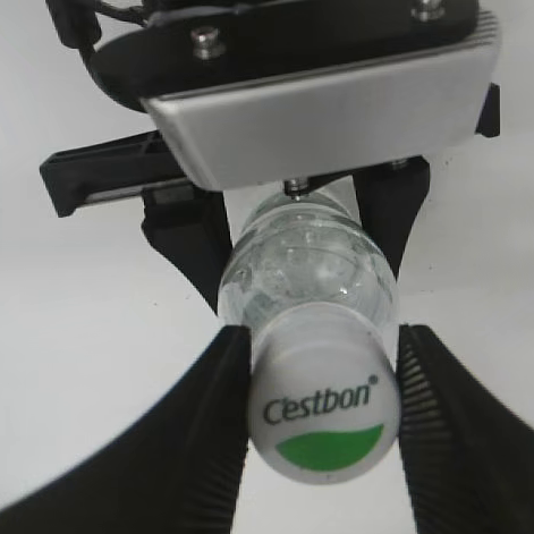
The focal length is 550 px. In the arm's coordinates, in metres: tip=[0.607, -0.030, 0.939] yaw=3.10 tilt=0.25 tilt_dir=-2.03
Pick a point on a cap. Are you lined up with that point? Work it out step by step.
Cap: pixel (320, 409)
Spot straight below the gripper: (326, 367)
Error right in the image: about -0.004 m
Error up in the image: about 0.001 m
Image right, in the arm's axes = (cos(yaw), sin(yaw)) = (cos(3.10), sin(3.10)) = (-0.999, 0.042)
Image up, in the arm's axes = (-sin(yaw), cos(yaw)) = (-0.042, -0.999)
Move = error right * image right + error up * image up = -0.004 * (-0.999, 0.042) + 0.001 * (-0.042, -0.999) = (0.004, -0.001) m
New position = tip + move = (0.607, -0.030) + (0.004, -0.001) = (0.611, -0.031) m
Length of the move = sqrt(0.004^2 + (-0.001)^2) = 0.004 m
Lined up (within 0.02 m)? 0.004 < 0.02, so yes
